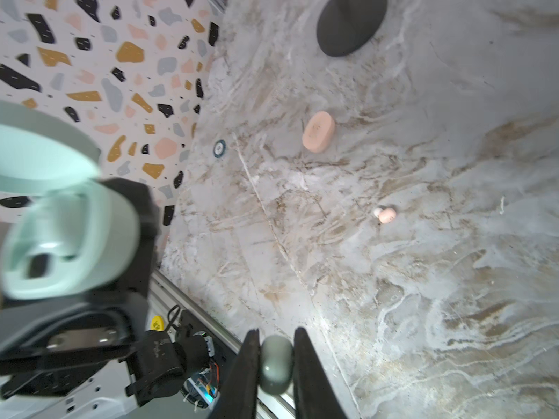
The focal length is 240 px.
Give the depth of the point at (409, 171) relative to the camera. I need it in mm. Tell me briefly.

309 mm from the camera.

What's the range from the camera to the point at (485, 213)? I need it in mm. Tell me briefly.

Its depth is about 260 mm.

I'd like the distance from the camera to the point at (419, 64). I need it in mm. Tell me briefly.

Depth: 320 mm.

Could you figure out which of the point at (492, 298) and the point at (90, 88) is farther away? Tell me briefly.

The point at (90, 88) is more distant.

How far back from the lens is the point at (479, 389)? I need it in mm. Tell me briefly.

It's 243 mm away.

